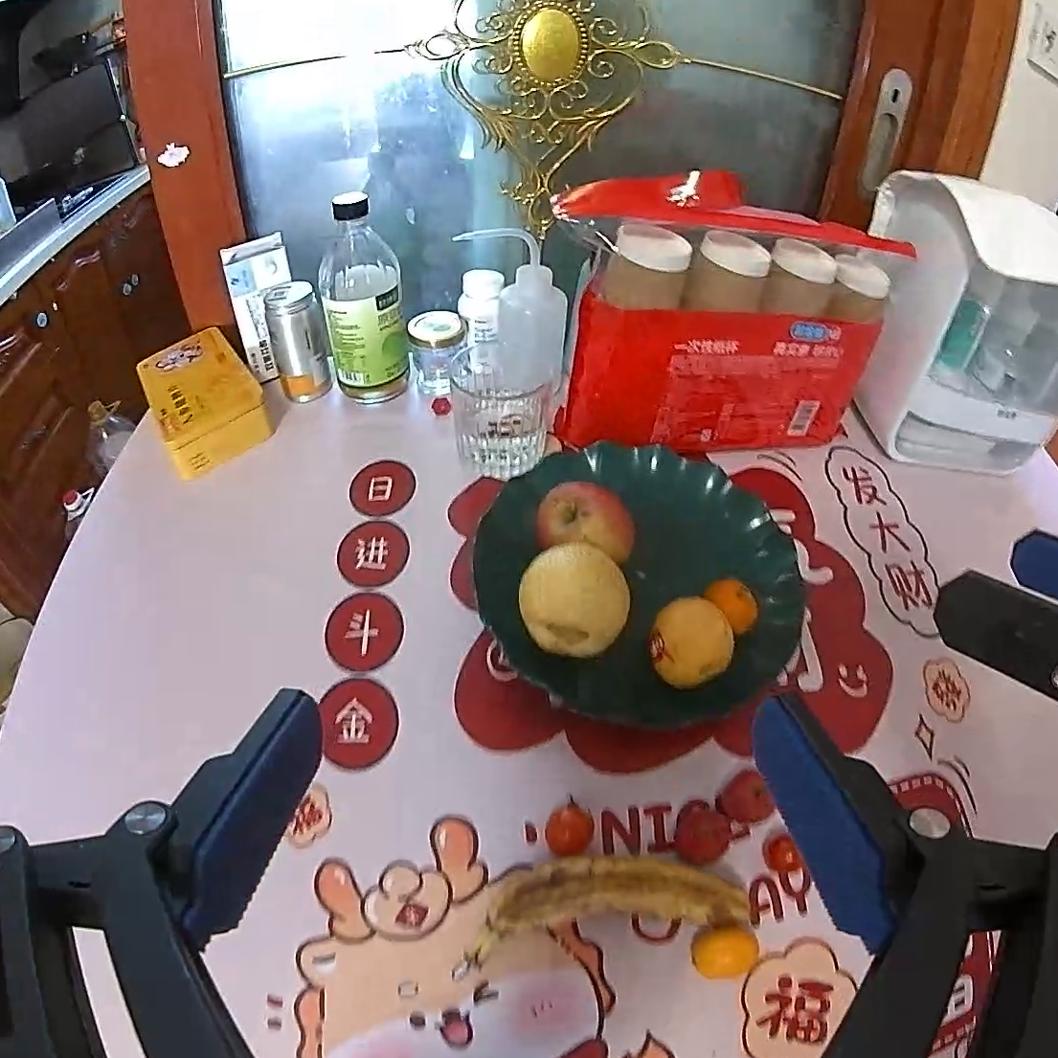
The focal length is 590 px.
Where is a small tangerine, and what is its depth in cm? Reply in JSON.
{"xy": [730, 604], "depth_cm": 37.0}
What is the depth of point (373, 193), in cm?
48.4
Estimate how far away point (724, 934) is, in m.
0.248
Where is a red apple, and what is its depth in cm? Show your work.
Pixel: (584, 515)
Edge pixels: (537, 509), (635, 529)
Span in the image = sqrt((635 - 537)^2 + (529 - 509)^2) = 100 px
Real span ≈ 6.6 cm
Distance = focal length * real span / span in the image = 590 * 6.6 / 100 = 38.9 cm
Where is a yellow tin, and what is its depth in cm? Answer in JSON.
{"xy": [205, 402], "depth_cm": 46.6}
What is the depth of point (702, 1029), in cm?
23.0
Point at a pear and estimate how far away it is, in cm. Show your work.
Pixel: (576, 600)
Edge pixels: (574, 542), (574, 657)
Span in the image = 657 - 542 = 115 px
Real span ≈ 7.0 cm
Distance = focal length * real span / span in the image = 590 * 7.0 / 115 = 35.9 cm
